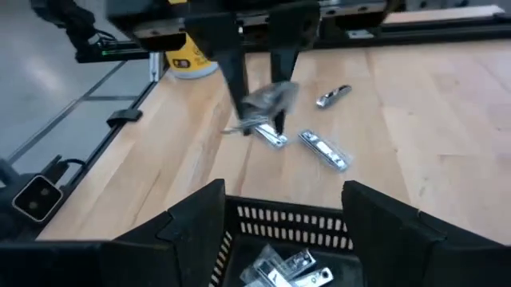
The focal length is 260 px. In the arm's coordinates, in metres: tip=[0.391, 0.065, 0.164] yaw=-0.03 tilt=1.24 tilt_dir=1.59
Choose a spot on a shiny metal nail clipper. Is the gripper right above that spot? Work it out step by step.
Shiny metal nail clipper: pixel (327, 100)
Where the gripper would land: below the image
Offset right in the image ~ 0.080 m
Offset up in the image ~ 0.277 m
Image right, in the arm's axes = (cos(yaw), sin(yaw)) = (cos(-0.03), sin(-0.03)) = (1.000, -0.030)
Image up, in the arm's axes = (-sin(yaw), cos(yaw)) = (0.030, 1.000)
Move = offset right * image right + offset up * image up = 0.080 * (1.000, -0.030) + 0.277 * (0.030, 1.000) = (0.088, 0.275) m
Goal = tip + move = (0.391, 0.065) + (0.088, 0.275) = (0.479, 0.340) m
Distance to move = sqrt(0.088**2 + 0.275**2) = 0.289 m
Lined up (within 0.02 m)? 0.289 >= 0.02, so no
